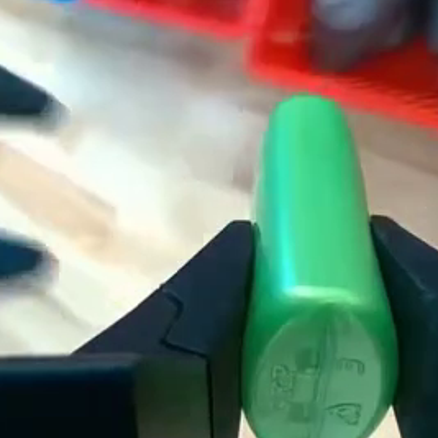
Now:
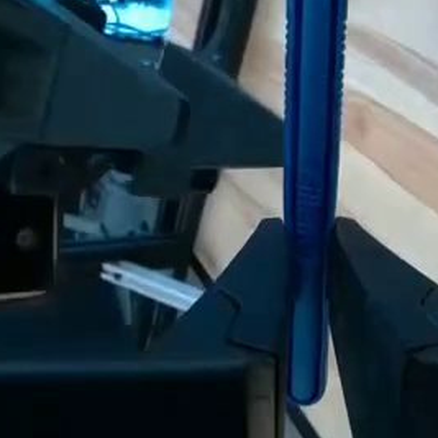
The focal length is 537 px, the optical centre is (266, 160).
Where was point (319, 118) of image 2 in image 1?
moved
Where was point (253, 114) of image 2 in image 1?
moved
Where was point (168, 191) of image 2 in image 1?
moved
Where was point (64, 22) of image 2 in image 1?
moved
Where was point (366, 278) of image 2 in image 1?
on the gripper
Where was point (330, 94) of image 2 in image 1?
moved
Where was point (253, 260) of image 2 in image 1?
on the gripper
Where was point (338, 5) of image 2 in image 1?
moved
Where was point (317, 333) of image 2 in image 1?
on the gripper
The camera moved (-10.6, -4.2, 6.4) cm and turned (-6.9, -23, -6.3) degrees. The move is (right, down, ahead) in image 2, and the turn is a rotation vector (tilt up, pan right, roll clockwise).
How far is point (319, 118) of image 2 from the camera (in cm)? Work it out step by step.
In image 1: it moved, so can't triangulate
Depth by eye ≈ 9.4 cm
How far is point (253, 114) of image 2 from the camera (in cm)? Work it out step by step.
In image 1: it moved, so can't triangulate
Depth by eye ≈ 16.2 cm
